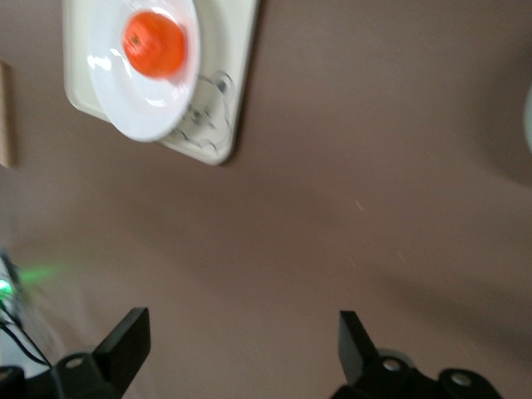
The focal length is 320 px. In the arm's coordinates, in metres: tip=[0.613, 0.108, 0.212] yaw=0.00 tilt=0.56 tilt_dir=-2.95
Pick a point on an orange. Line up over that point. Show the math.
Orange: at (154, 43)
Where the gripper would land: (359, 219)
Error right in the picture ≈ -0.235 m
Error up in the picture ≈ 0.195 m
Picture right, in the arm's axes = (cos(yaw), sin(yaw)) = (cos(0.00), sin(0.00)) = (1.000, 0.000)
Picture up, in the arm's axes = (-sin(yaw), cos(yaw)) = (0.000, 1.000)
Move = error right × picture right + error up × picture up = -0.235 × (1.000, 0.000) + 0.195 × (0.000, 1.000) = (-0.235, 0.195) m
Target = tip + move = (0.613, 0.108) + (-0.235, 0.195) = (0.378, 0.303) m
Distance to move = √((-0.235)² + 0.195²) = 0.305 m
Lined up before the move (within 0.02 m)? 0.305 ≥ 0.02, so no
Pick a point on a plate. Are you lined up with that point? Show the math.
Plate: at (133, 116)
Where the gripper would land: (359, 219)
Error right in the picture ≈ -0.327 m
Error up in the picture ≈ 0.116 m
Picture right, in the arm's axes = (cos(yaw), sin(yaw)) = (cos(0.00), sin(0.00)) = (1.000, 0.000)
Picture up, in the arm's axes = (-sin(yaw), cos(yaw)) = (0.000, 1.000)
Move = error right × picture right + error up × picture up = -0.327 × (1.000, 0.000) + 0.116 × (0.000, 1.000) = (-0.327, 0.116) m
Target = tip + move = (0.613, 0.108) + (-0.327, 0.116) = (0.286, 0.224) m
Distance to move = √((-0.327)² + 0.116²) = 0.347 m
Lined up (within 0.02 m)? 0.347 ≥ 0.02, so no
